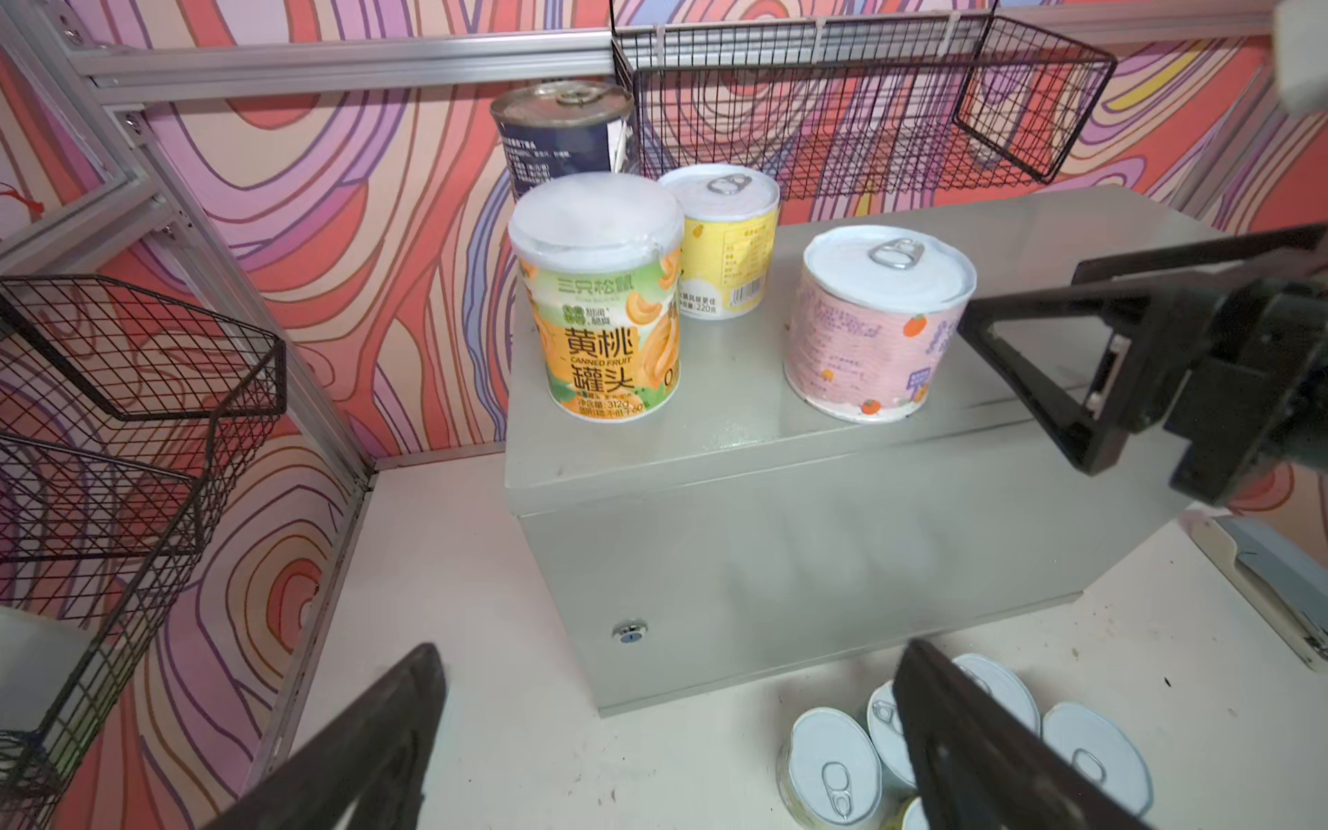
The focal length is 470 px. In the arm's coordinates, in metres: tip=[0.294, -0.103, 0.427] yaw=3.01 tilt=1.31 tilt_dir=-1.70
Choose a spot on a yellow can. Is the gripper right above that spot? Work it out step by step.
Yellow can: at (726, 194)
Where the gripper would land: below the picture
Error right in the picture ≈ 0.039 m
Error up in the picture ≈ 0.248 m
Picture right, in the arm's axes = (cos(yaw), sin(yaw)) = (cos(3.01), sin(3.01)) = (-0.991, 0.131)
Picture up, in the arm's axes = (-sin(yaw), cos(yaw)) = (-0.131, -0.991)
Move = error right * picture right + error up * picture up = 0.039 * (-0.991, 0.131) + 0.248 * (-0.131, -0.991) = (-0.071, -0.241) m
New position = tip + move = (0.294, -0.103) + (-0.071, -0.241) = (0.223, -0.344) m
Length of the move = sqrt((-0.071)^2 + (-0.241)^2) = 0.251 m
Lined up (within 0.02 m)? 0.251 >= 0.02, so no
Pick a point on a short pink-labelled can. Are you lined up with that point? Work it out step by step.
Short pink-labelled can: at (887, 283)
Where the gripper would land: below the picture
Error right in the picture ≈ 0.101 m
Error up in the picture ≈ 0.152 m
Picture right, in the arm's axes = (cos(yaw), sin(yaw)) = (cos(3.01), sin(3.01)) = (-0.991, 0.131)
Picture up, in the arm's axes = (-sin(yaw), cos(yaw)) = (-0.131, -0.991)
Move = error right * picture right + error up * picture up = 0.101 * (-0.991, 0.131) + 0.152 * (-0.131, -0.991) = (-0.120, -0.137) m
New position = tip + move = (0.294, -0.103) + (-0.120, -0.137) = (0.174, -0.240) m
Length of the move = sqrt((-0.120)^2 + (-0.137)^2) = 0.182 m
Lined up (within 0.02 m)? 0.182 >= 0.02, so no
